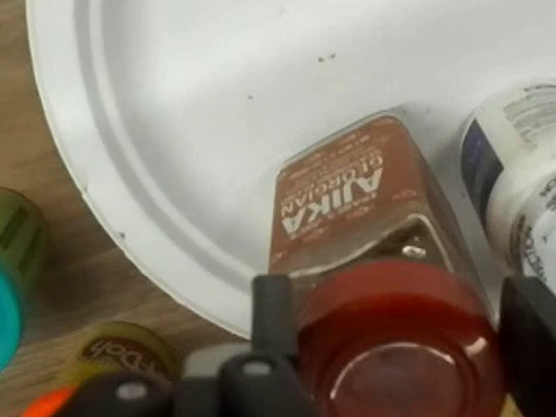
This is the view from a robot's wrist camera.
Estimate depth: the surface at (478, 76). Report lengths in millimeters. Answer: Roughly 257 millimeters.
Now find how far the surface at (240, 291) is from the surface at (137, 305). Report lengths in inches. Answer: Roughly 1.7 inches.
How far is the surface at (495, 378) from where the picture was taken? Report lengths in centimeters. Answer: Roughly 15.8 centimeters.
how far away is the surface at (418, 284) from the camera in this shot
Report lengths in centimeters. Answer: Around 15.8 centimeters.
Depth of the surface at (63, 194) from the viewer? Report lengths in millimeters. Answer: The camera is 278 millimeters from the surface at (63, 194).
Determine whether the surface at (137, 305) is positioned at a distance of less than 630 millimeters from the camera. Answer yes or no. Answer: yes
